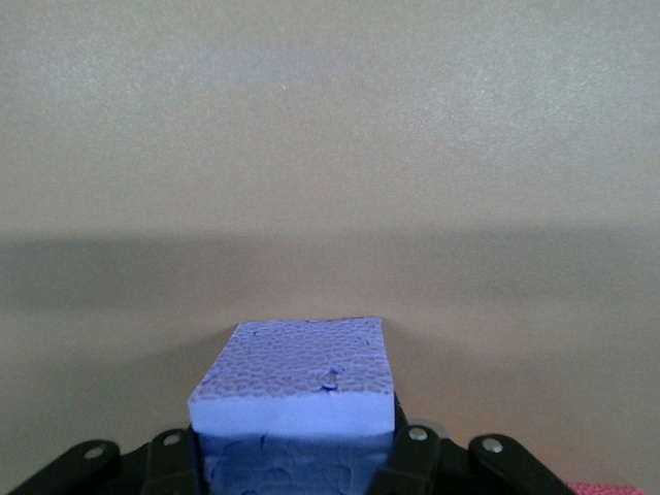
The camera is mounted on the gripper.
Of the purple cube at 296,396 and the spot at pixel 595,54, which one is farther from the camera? The spot at pixel 595,54
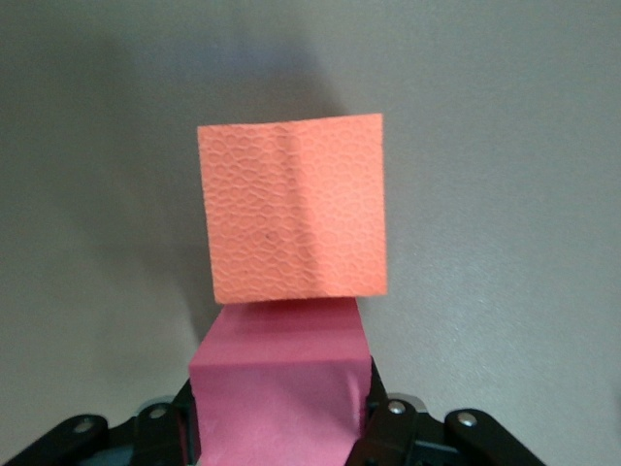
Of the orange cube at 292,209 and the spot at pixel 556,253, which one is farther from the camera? The spot at pixel 556,253
